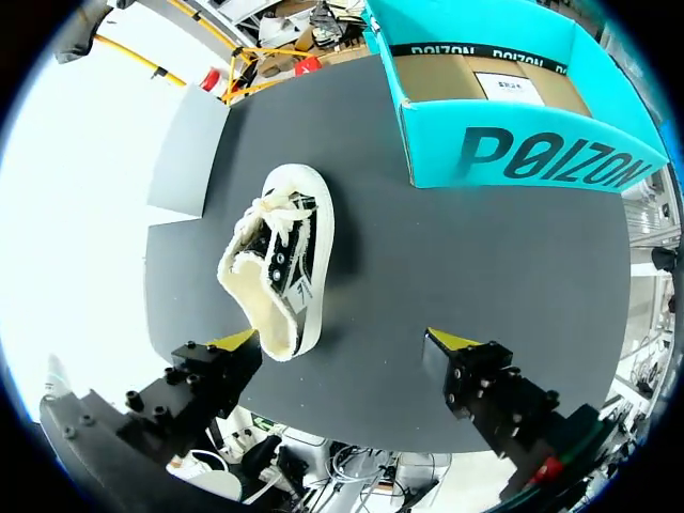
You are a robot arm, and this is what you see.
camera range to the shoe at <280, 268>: 23 cm.
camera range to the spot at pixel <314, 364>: 29 cm.
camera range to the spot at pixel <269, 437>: 96 cm.
